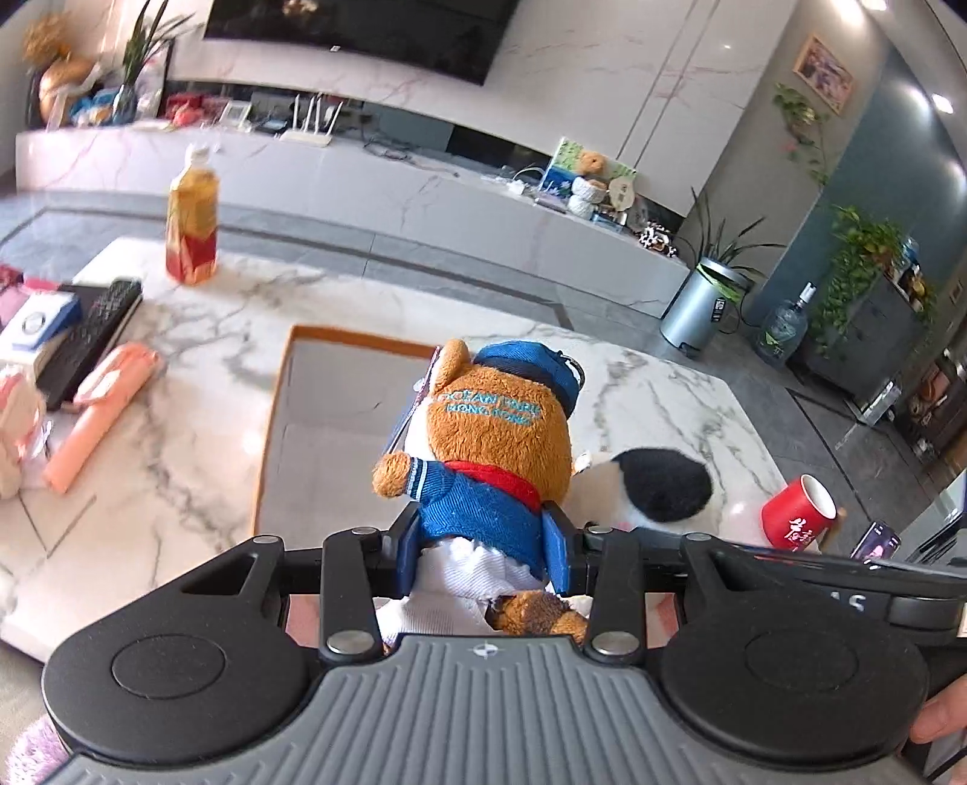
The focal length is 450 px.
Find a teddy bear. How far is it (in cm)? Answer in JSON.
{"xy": [485, 453], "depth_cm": 14.6}
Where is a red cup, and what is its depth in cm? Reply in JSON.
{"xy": [801, 511], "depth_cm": 48.5}
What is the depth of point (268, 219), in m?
1.52
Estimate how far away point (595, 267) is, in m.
1.93
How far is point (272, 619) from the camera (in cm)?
7.0
